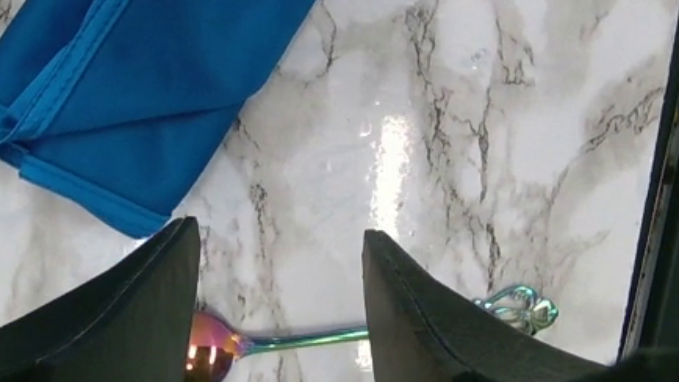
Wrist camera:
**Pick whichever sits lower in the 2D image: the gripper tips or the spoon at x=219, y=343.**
the spoon at x=219, y=343

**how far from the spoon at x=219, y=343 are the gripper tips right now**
11.5 centimeters

